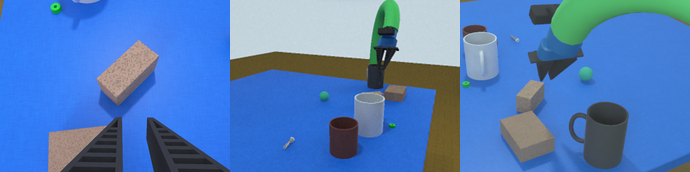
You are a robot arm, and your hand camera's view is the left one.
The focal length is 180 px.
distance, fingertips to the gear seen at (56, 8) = 29 cm
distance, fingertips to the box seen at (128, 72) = 12 cm
